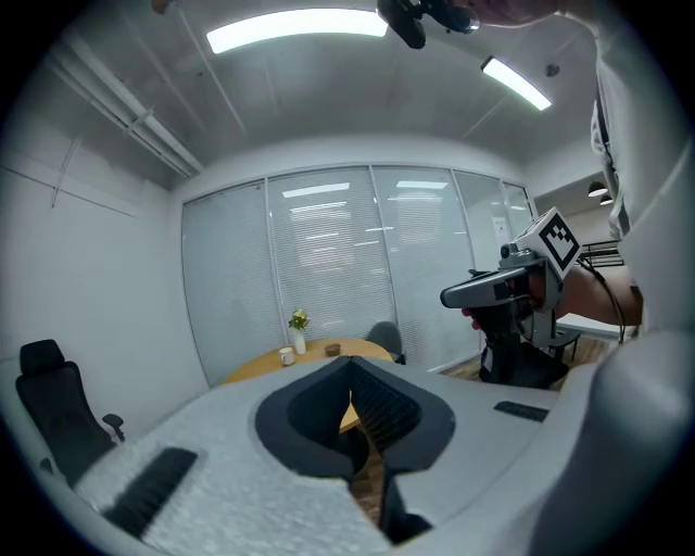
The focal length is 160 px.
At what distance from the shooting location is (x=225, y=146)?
137.2 centimetres

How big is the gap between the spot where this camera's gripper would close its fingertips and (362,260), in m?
1.45

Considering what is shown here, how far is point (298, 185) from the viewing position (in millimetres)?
1495

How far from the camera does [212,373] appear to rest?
4.377ft

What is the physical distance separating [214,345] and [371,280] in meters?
1.76

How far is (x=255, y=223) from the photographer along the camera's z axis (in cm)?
143.9

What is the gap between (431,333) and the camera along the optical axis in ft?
5.19

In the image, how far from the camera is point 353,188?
1546 mm

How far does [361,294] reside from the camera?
1524 millimetres

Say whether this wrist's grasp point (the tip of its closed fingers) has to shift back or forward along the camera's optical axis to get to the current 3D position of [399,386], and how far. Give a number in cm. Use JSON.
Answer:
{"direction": "back", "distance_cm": 4.4}

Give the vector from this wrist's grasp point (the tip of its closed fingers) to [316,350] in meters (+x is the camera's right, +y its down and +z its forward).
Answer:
(-0.231, 0.488, 1.022)

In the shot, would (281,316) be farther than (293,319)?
Yes

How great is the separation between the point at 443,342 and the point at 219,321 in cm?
237.6

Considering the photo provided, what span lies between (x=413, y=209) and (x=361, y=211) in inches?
22.59

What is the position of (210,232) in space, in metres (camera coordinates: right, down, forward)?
(-1.417, -0.454, 1.378)

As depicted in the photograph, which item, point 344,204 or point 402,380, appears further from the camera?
point 344,204

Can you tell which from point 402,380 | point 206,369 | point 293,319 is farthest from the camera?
point 206,369

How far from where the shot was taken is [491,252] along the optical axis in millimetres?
1699

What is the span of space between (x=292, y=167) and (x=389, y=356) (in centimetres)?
188.1

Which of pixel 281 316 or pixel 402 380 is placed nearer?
pixel 402 380

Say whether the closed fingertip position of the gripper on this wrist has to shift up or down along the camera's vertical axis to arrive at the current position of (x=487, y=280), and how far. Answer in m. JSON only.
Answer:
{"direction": "up", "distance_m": 0.049}

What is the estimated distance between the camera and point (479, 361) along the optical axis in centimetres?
150.6

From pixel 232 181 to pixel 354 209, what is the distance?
1342 mm

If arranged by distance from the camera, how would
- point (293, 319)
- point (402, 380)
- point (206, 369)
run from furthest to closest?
1. point (206, 369)
2. point (293, 319)
3. point (402, 380)

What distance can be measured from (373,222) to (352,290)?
27.53 inches

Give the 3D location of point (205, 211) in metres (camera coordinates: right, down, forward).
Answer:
(-1.521, -0.707, 1.373)

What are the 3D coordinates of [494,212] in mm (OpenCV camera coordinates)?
(2059, -899, 1735)
